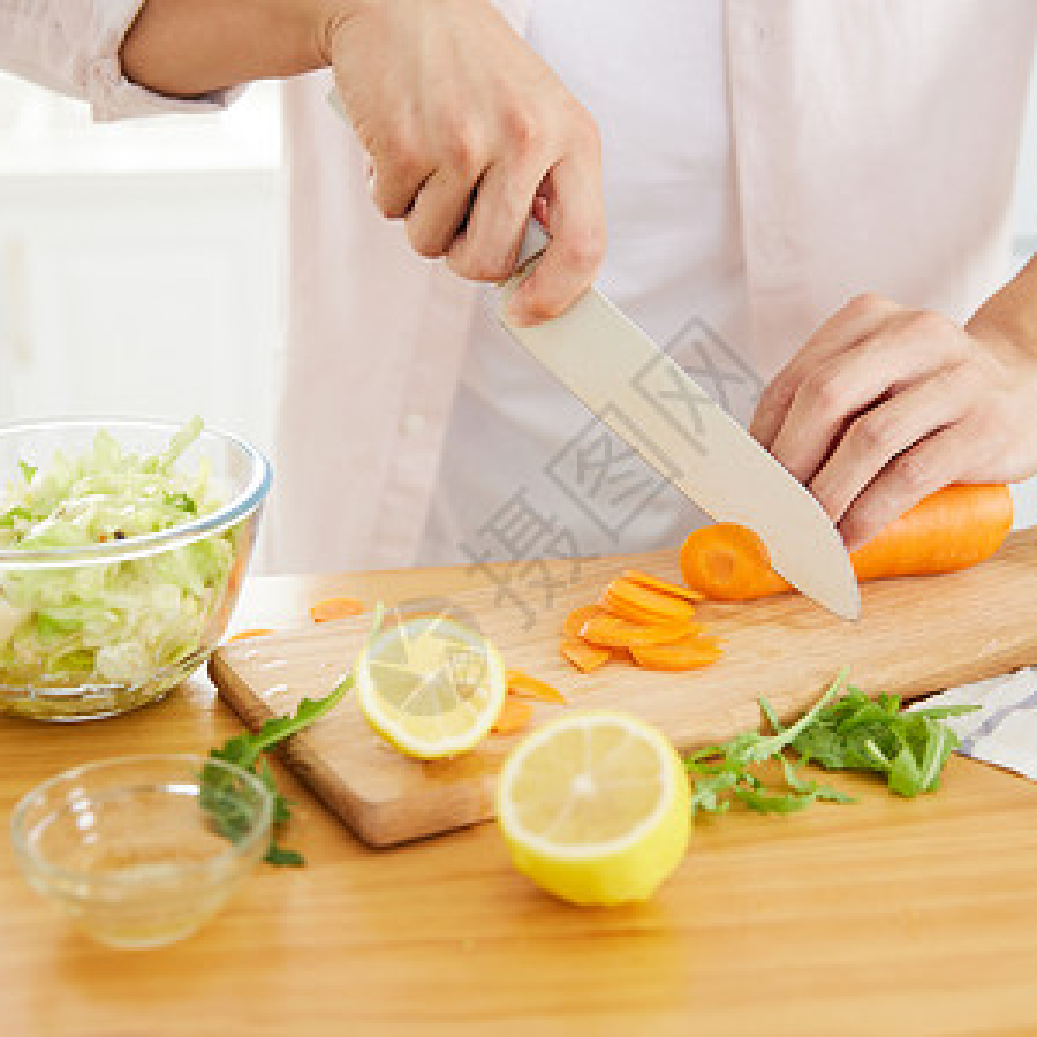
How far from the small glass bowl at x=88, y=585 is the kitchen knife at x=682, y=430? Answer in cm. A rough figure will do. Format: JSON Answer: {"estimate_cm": 27}
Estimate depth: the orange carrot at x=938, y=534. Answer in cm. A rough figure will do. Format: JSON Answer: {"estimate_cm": 106}
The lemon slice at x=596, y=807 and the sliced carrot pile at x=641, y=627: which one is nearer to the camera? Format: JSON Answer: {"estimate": "lemon slice"}
